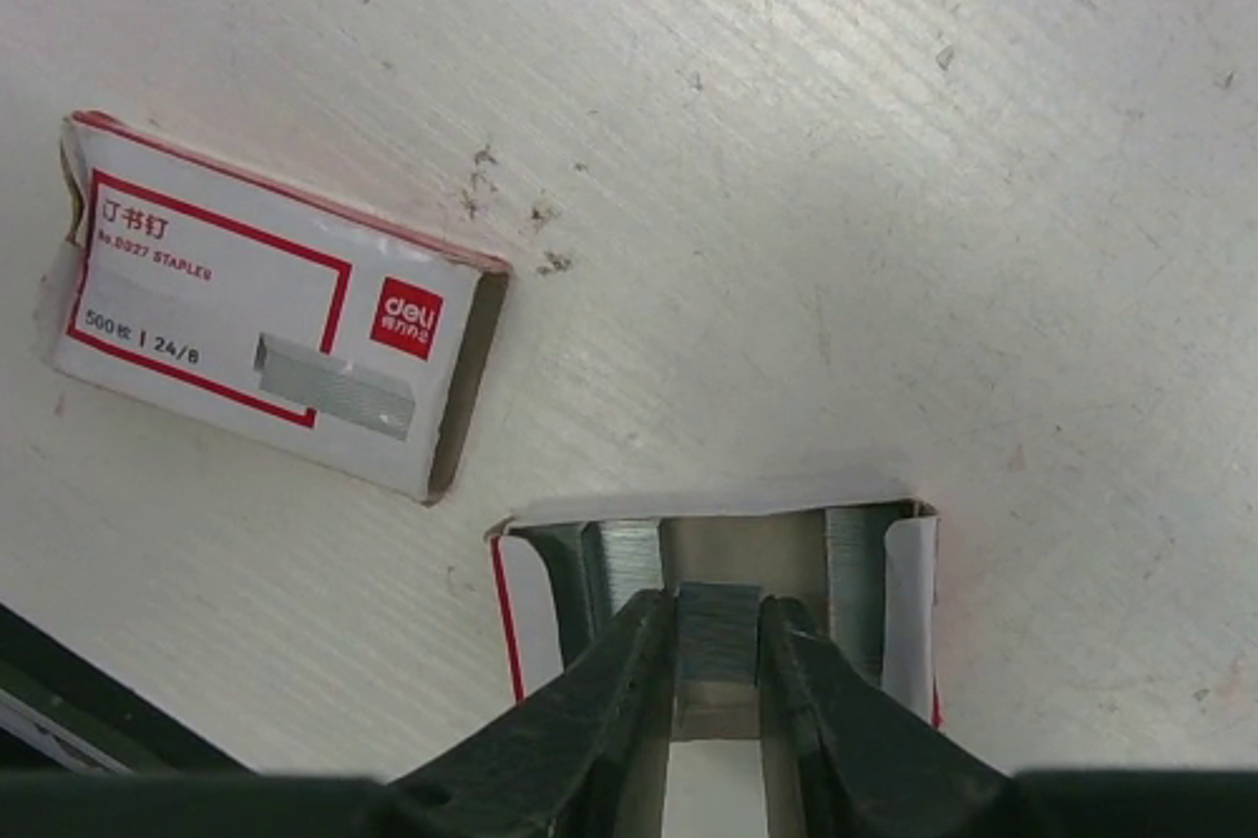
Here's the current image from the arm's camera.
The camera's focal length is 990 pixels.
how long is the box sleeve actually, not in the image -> Approximately 6.5 cm
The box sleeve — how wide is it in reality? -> Approximately 3.9 cm
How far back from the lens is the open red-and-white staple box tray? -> Approximately 15.8 cm
